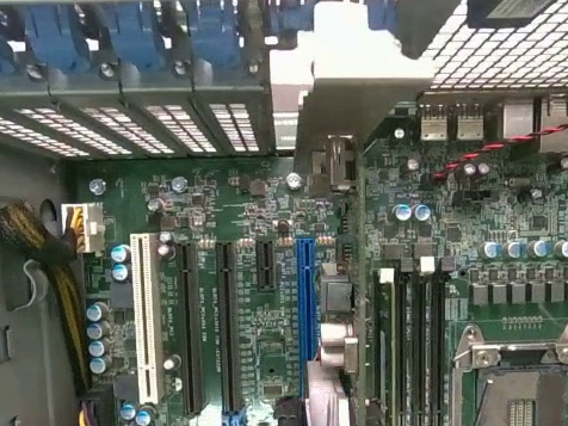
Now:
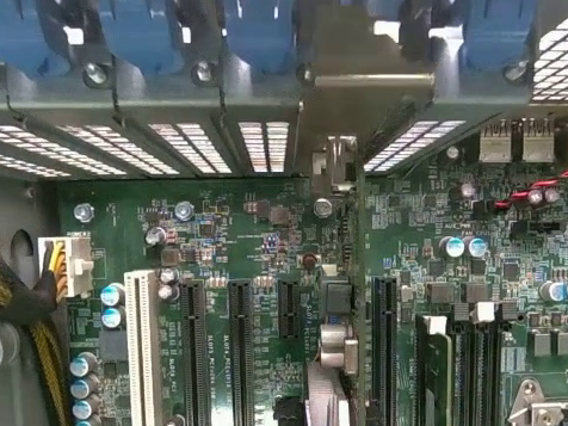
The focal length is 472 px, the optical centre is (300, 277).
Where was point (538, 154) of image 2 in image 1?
[471, 133]
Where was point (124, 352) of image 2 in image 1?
[130, 301]
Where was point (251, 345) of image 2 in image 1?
[235, 295]
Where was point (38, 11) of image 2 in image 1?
[70, 29]
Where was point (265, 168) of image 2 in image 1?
[243, 148]
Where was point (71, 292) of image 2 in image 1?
[87, 248]
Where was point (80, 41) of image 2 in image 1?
[97, 48]
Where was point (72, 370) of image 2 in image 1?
[88, 315]
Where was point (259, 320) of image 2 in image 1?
[242, 275]
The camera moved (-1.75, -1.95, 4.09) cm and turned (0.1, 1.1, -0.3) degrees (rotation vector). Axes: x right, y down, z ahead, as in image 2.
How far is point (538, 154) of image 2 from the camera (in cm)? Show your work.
Match in image 1: (471, 133)
Lens distortion: small
With the camera's turn undone = (471, 133) rotated by (-0.1, -1.1, 0.3) degrees = (461, 136)
Disparity in x = 461 - 538 = -77 px
Pixels from centre = 461 - 300 = 161 px
Depth = (focal length * move right - pixels from centre * move ahead) / disparity = (472 * (-1.75) - 161 * 4.09) / (-77) = (-826 - 658.49) / (-77) = -1484.49 / (-77) = 19.3 cm
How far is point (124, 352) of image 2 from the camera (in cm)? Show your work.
Match in image 1: (130, 301)
Lens distortion: small
With the camera's turn undone = (130, 301) rotated by (-0.1, -1.1, 0.3) degrees = (120, 301)
Disparity in y = 301 - 352 = -51 px
Pixels from centre = 301 - 277 = 24 px
Depth = (focal length * move down - pixels from centre * move ahead) / disparity = (472 * (-1.95) - 24 * 4.09) / (-51) = (-920.4 - 98.16) / (-51) = -1018.56 / (-51) = 20.0 cm
